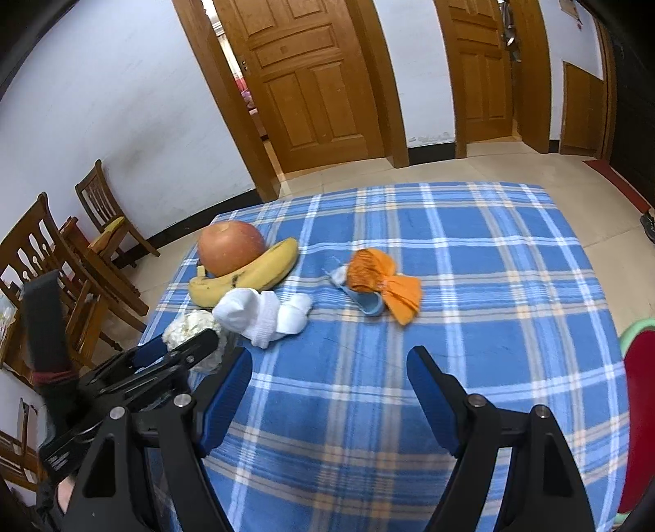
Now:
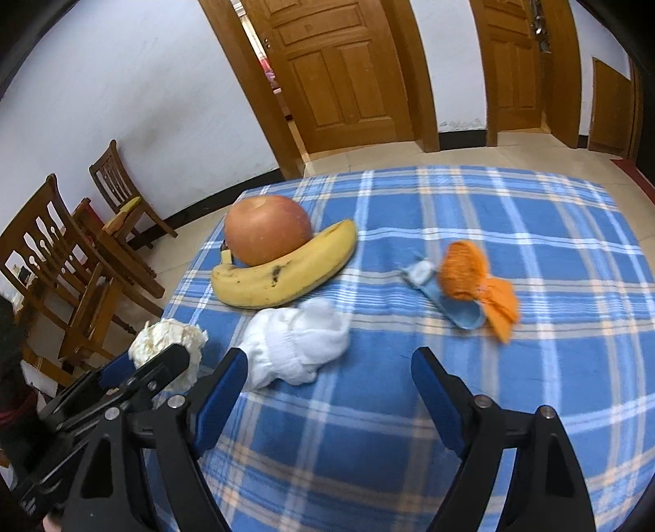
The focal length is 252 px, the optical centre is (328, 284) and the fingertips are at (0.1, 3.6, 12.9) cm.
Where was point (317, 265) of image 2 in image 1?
[264, 273]
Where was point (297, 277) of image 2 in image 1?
[249, 283]
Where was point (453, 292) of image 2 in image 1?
[351, 286]
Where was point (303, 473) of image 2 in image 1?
[252, 430]
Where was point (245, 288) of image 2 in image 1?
[213, 293]
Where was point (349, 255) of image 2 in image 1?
[291, 266]
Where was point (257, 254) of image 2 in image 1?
[221, 267]
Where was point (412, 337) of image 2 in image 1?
[333, 324]
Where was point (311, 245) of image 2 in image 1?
[260, 259]
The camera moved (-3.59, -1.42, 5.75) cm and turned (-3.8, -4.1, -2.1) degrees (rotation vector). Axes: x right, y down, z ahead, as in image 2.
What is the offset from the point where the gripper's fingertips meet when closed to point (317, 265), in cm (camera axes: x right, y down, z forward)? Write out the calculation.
Same point in image 1: (264, 273)
Lens distortion: small
With the camera's turn undone = (264, 273) rotated by (3.8, 4.1, 2.1) degrees = (283, 254)
Parallax in x = 283 - 317 = -34 px
Pixels from centre = 283 - 328 = -45 px
Depth = (focal length * move right - pixels from centre * move ahead) / parallax = (252 * (-3.59) - (-45) * 5.75) / (-34) = (-904.68 - (-258.75)) / (-34) = -645.93 / (-34) = 19.0 cm
Right of the camera = (x - centre x) * depth / focal length = (317 - 328) * 19.0 / 252 = -0.8 cm
Down from the camera = (y - centre y) * depth / focal length = (265 - 284) * 19.0 / 252 = -1.4 cm
Offset = (right, down, depth) - fingertips = (-0.8, -1.4, 19.0) - (0.1, 3.6, 12.9) = (-0.9, -5.0, 6.1) cm
Between the fingers? no
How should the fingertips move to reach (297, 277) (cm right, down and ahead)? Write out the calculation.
Same point in image 1: (249, 283)
Lens distortion: too large to triangulate
Estimated depth ~ 18.0 cm
Right of the camera = (x - centre x) * depth / focal length = (297 - 328) * 18.0 / 252 = -2.2 cm
Down from the camera = (y - centre y) * depth / focal length = (277 - 284) * 18.0 / 252 = -0.5 cm
Offset = (right, down, depth) - fingertips = (-2.2, -0.5, 18.0) - (0.1, 3.6, 12.9) = (-2.3, -4.1, 5.1) cm
Between the fingers? no
